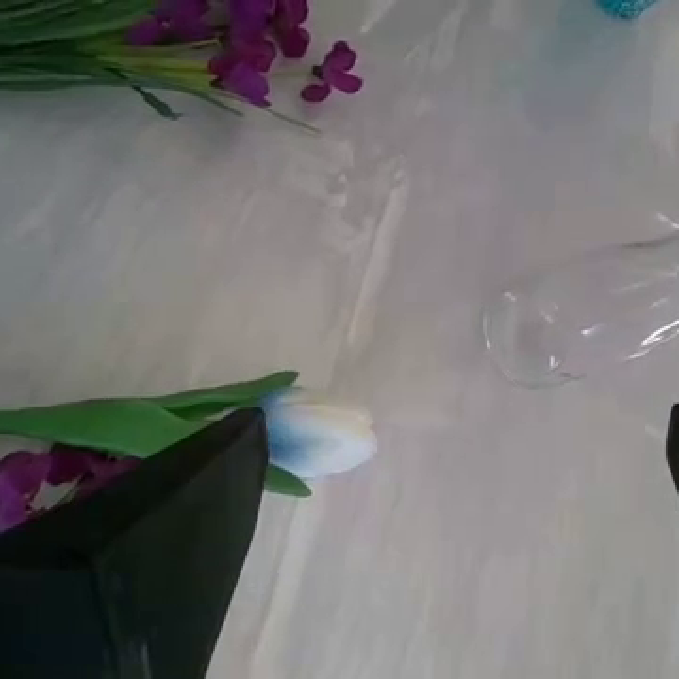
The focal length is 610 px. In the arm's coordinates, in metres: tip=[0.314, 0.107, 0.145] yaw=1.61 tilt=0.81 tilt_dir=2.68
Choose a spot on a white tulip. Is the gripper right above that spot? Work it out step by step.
White tulip: at (314, 438)
Spot straight below the gripper: (277, 489)
Error right in the picture: about 0.014 m
Error up in the picture: about 0.019 m
Picture right, in the arm's axes = (cos(yaw), sin(yaw)) = (cos(1.61), sin(1.61)) = (-0.039, 0.999)
Picture up, in the arm's axes = (-sin(yaw), cos(yaw)) = (-0.999, -0.039)
Move = error right * picture right + error up * picture up = 0.014 * (-0.039, 0.999) + 0.019 * (-0.999, -0.039) = (-0.020, 0.013) m
Goal = tip + move = (0.314, 0.107) + (-0.020, 0.013) = (0.294, 0.120) m
Distance to move = sqrt((-0.020)^2 + 0.013^2) = 0.024 m
Lined up (within 0.02 m)? 0.024 >= 0.02, so no
